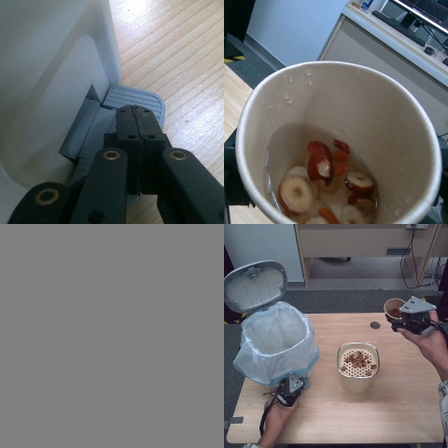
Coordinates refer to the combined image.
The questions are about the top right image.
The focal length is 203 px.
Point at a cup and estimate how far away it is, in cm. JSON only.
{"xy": [344, 107], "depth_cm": 12.0}
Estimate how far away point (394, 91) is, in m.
0.09
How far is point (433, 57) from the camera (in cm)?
123.6
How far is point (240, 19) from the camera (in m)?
1.49
